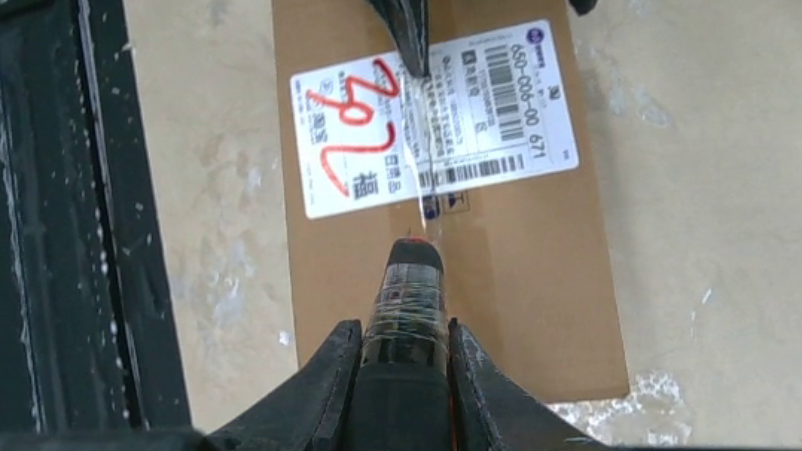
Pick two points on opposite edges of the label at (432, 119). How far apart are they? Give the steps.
Real size ≈ 12.9 cm
Endpoints: (298, 146), (562, 93)
Size in the image = sqrt((562 - 298)^2 + (146 - 93)^2) = 269 px
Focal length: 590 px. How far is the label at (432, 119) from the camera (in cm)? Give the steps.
Depth = focal length * real size / size in the image = 590 * 12.9 / 269 = 28.3 cm
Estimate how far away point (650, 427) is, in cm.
33.0
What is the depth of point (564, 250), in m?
0.260
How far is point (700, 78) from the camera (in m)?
0.356
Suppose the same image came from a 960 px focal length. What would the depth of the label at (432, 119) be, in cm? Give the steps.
Depth = focal length * real size / size in the image = 960 * 12.9 / 269 = 46.0 cm
